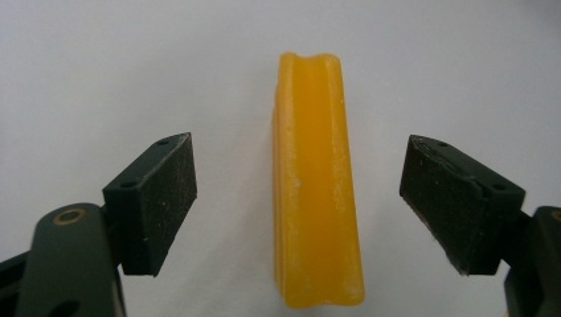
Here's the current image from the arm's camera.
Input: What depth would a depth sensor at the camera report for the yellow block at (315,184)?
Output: Approx. 11.3 cm.
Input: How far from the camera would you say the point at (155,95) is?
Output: Approx. 19.1 cm.
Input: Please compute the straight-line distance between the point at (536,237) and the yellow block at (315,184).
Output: Approx. 6.6 cm.
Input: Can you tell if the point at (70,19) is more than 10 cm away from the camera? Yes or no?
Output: Yes.
